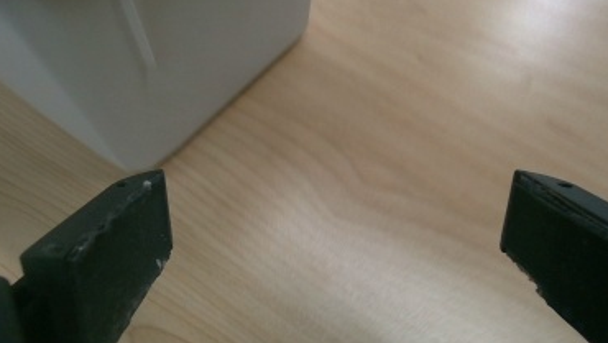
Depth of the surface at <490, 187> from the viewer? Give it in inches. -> ~7.8 in
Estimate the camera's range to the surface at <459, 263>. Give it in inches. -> ~6.9 in
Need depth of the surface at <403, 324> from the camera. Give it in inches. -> ~6.3 in
